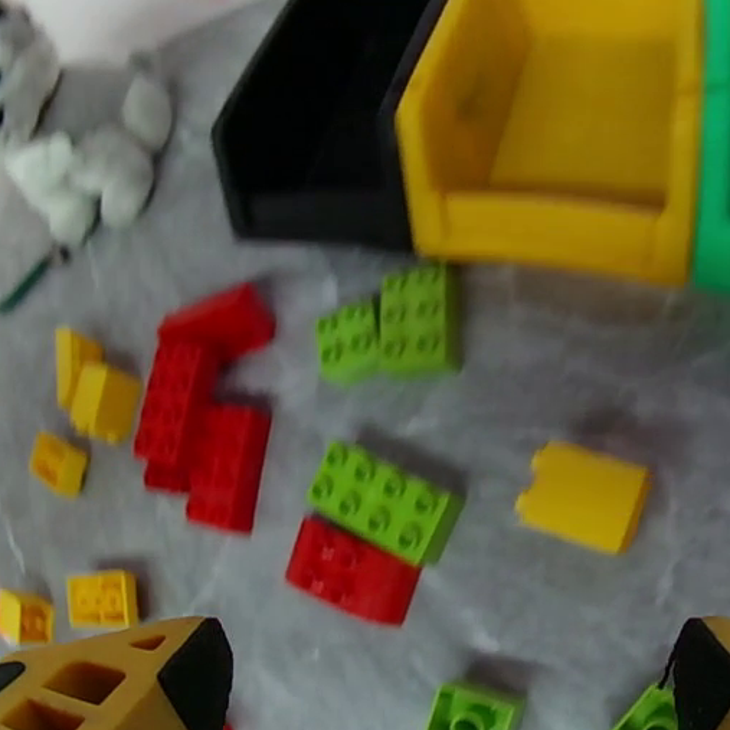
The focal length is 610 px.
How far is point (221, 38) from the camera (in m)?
0.483
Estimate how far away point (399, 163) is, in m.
0.258
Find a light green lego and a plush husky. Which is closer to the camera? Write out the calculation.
Light green lego: pixel (416, 307), depth ≈ 27.2 cm
Plush husky: pixel (77, 134), depth ≈ 36.3 cm
Comparison: 27.2 < 36.3
Answer: light green lego
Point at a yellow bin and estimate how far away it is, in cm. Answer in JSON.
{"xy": [547, 115], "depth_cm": 30.3}
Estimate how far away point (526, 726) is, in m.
0.213
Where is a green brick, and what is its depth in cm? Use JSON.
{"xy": [396, 510], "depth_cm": 24.6}
